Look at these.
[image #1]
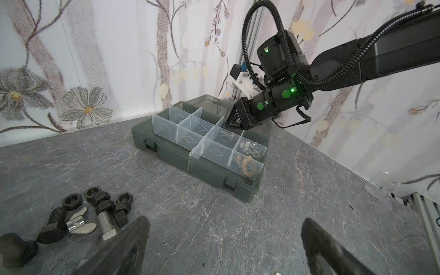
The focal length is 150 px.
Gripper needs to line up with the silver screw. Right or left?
left
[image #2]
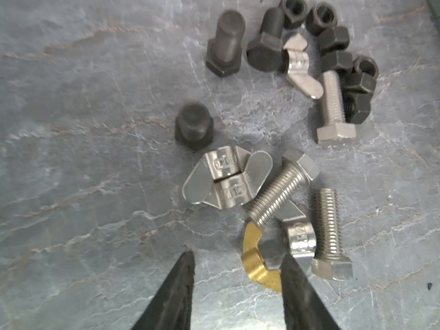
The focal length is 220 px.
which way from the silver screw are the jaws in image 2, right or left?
left
